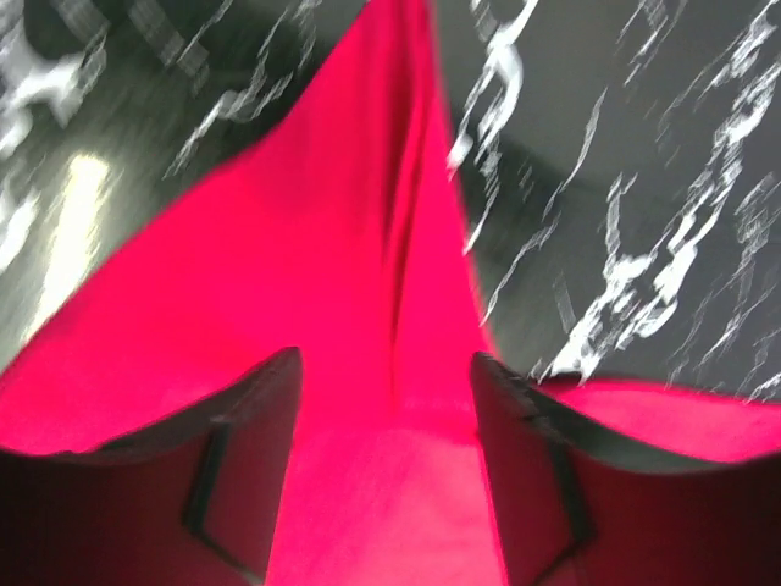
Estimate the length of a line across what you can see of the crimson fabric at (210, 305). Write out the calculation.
Real span ≈ 16.0 cm
Endpoints: (55, 316), (473, 289)
Apparent span = √((473 - 55)² + (316 - 289)²) = 419 px
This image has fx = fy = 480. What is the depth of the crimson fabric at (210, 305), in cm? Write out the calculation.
Distance from the camera = focal length × real span / apparent span = 480 × 16.0 / 419 = 18.3 cm
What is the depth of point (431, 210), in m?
0.191
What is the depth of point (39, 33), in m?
0.135
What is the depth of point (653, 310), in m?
0.249
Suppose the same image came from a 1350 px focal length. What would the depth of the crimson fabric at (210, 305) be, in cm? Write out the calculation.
Distance from the camera = focal length × real span / apparent span = 1350 × 16.0 / 419 = 51.6 cm
